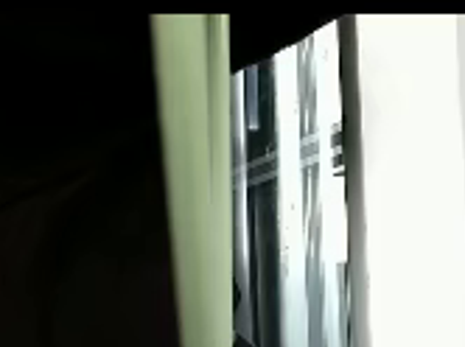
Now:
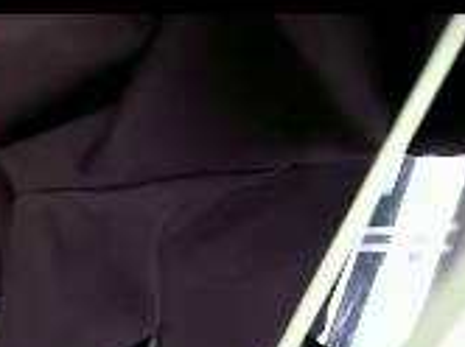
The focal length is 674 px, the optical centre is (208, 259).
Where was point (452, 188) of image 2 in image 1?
[320, 99]
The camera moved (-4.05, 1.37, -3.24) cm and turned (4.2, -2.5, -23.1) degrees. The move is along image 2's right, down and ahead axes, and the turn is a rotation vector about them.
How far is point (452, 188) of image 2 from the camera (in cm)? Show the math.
In image 1: (320, 99)
Lens distortion: small
With the camera's turn undone = (320, 99) rotated by (-4.2, 2.5, 23.1) degrees = (392, 210)
Shift in x = 392 - 452 = -60 px
Pixels from centre = 392 - 208 = 184 px
Depth = (focal length · move right - pixels from centre · move ahead) / shift = (674 · (-4.05) - 184 · (-3.24)) / (-60) = (-2729.7 - (-596.16)) / (-60) = -2133.54 / (-60) = 35.6 cm
